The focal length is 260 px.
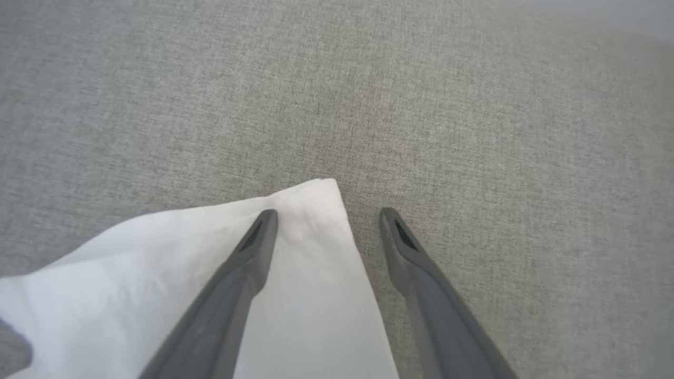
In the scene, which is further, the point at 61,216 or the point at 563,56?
the point at 563,56

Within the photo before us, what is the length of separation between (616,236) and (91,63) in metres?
0.229

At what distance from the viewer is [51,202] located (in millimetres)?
91

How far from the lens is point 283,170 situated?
9.7cm

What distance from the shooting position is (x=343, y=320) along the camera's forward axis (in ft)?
0.298

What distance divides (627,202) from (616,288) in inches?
1.45

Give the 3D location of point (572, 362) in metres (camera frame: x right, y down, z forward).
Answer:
(0.088, 0.058, 0.092)

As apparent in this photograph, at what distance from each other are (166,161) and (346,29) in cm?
9.3

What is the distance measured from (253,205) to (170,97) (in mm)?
56

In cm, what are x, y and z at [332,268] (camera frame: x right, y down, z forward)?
(-0.2, 2.1, 9.2)

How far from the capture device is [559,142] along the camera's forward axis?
10.7cm

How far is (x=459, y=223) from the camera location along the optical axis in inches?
3.84

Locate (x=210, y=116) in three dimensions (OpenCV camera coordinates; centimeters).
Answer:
(-5.0, -3.6, 10.0)

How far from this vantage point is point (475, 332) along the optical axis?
2.35 inches

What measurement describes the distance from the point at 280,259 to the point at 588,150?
0.448 ft

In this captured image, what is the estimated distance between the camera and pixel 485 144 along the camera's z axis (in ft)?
0.341

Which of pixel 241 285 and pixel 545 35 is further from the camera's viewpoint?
pixel 545 35

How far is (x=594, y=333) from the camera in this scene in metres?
0.094

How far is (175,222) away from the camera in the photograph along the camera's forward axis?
0.303ft

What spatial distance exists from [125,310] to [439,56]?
15.7cm

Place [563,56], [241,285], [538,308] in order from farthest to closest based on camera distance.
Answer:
1. [563,56]
2. [538,308]
3. [241,285]

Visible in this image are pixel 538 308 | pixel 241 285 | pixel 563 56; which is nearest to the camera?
pixel 241 285
